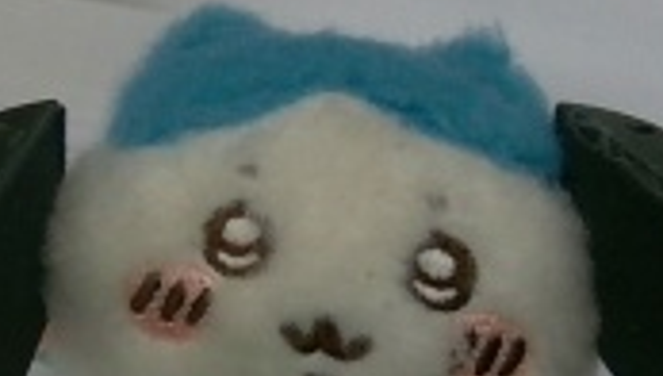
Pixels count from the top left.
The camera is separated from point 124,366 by 7 centimeters.
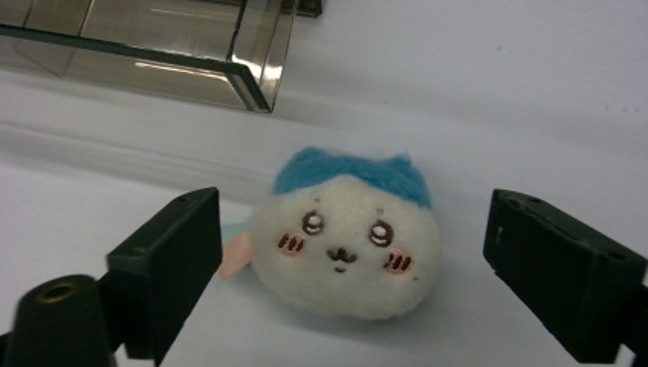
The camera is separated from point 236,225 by 13 centimeters.
